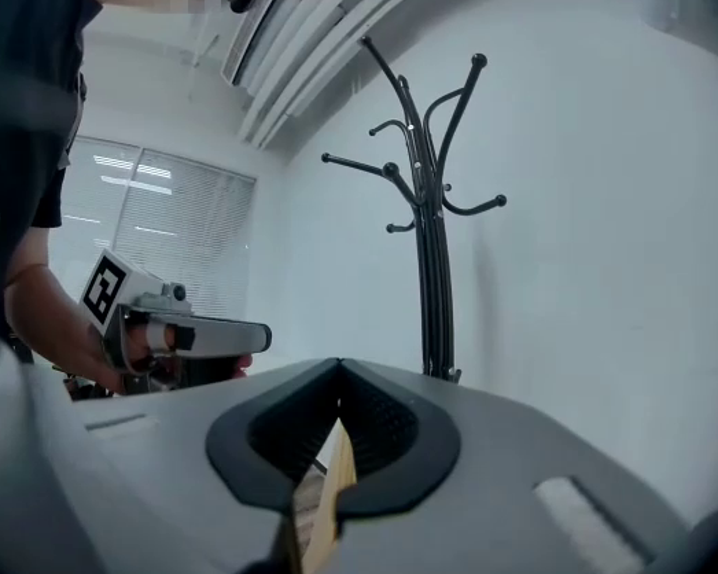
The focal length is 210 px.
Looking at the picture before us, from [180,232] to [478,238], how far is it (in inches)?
75.81

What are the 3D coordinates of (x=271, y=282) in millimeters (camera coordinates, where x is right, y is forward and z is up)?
(-800, 1790, 32)

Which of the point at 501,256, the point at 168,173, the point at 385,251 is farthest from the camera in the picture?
the point at 168,173

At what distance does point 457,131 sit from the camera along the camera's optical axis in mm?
667

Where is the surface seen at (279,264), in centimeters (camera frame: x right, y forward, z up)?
(-75.2, 185.8, 20.5)

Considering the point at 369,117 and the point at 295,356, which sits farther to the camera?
the point at 295,356

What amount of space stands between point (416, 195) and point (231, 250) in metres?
1.708

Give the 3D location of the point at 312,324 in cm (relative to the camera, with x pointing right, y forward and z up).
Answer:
(-30.8, 136.1, -25.6)

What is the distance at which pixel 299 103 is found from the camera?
1.247m

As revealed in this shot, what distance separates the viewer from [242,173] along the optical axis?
61.96 inches

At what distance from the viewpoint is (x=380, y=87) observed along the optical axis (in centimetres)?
96.3

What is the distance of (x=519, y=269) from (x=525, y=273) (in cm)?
2.1

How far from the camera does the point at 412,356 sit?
82.3 cm

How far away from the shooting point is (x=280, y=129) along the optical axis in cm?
182.4

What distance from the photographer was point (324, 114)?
143.7cm

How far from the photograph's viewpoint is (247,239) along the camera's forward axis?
1.659 m

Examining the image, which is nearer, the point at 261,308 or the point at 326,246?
the point at 326,246

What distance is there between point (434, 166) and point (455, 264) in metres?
0.450

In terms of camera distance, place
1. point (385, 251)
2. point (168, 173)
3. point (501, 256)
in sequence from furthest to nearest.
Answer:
point (168, 173) → point (385, 251) → point (501, 256)

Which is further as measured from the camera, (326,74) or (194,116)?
(194,116)

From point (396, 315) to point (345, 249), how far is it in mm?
486

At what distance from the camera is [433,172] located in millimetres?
331

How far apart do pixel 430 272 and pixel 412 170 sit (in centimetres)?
19.5
